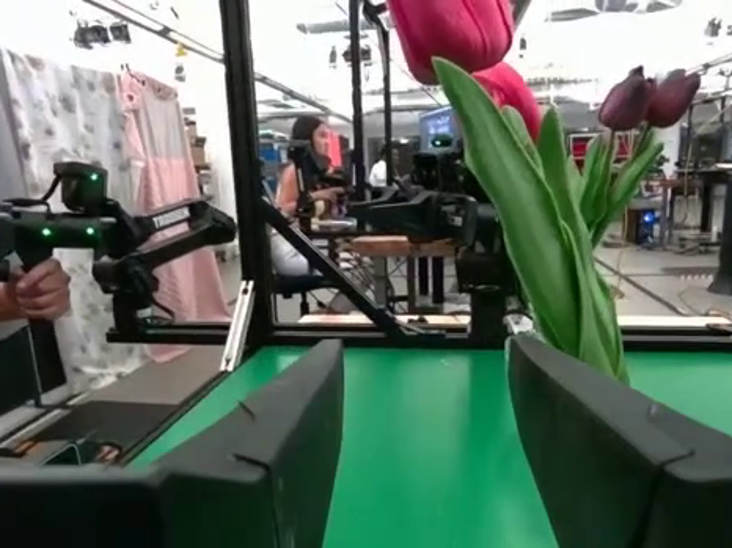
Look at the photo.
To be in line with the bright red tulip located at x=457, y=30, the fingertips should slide 1.2 centimeters right.
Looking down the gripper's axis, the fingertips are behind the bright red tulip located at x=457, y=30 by 5.0 centimeters.
